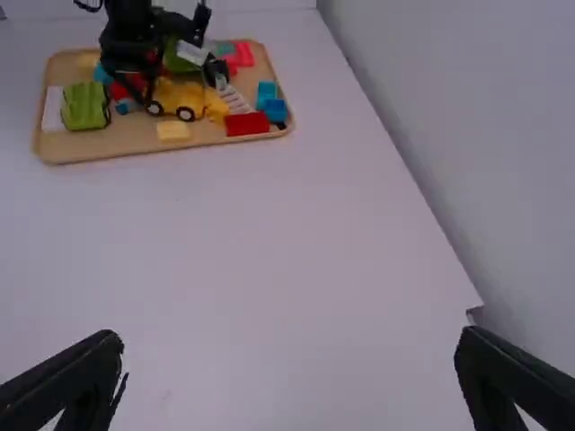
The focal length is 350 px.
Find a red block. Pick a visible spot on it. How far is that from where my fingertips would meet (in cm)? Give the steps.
Where the fingertips would meet: pixel (291, 348), depth ~ 9.5 cm
Red block: pixel (252, 123), depth ~ 53.9 cm
Forward = object depth - fingertip depth = 53.9 - 9.5 = 44.4 cm
Right of the fingertips ~ -5.5 cm
Down from the fingertips ~ -18.2 cm
Straight-line distance = sqrt(forward**2 + right**2 + down**2) = sqrt(44.4**2 + (-5.5)**2 + (-18.2)**2) = 48.3 cm
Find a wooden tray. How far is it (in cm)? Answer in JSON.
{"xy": [130, 134], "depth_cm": 52.7}
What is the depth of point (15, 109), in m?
0.538
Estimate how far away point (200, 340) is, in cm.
37.5
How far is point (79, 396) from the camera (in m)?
0.077
